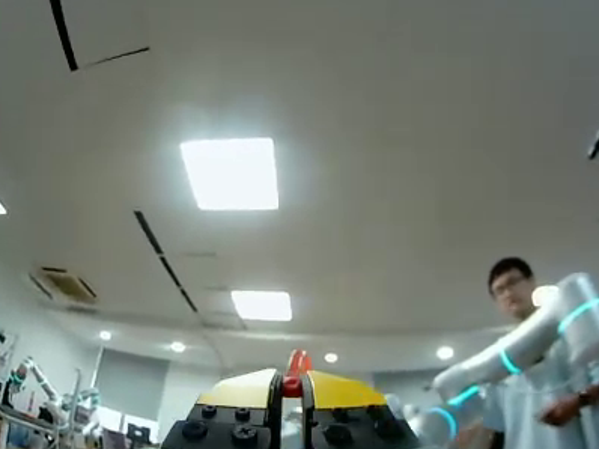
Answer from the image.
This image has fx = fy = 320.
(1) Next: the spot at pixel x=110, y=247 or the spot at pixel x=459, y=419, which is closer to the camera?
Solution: spot at pixel x=459, y=419
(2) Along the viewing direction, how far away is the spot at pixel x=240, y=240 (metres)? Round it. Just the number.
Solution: 2.6
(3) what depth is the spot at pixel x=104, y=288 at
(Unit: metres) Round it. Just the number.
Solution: 3.4
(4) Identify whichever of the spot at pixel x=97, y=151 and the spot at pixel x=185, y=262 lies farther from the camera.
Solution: spot at pixel x=185, y=262
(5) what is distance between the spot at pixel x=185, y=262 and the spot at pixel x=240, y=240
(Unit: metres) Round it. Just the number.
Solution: 0.7
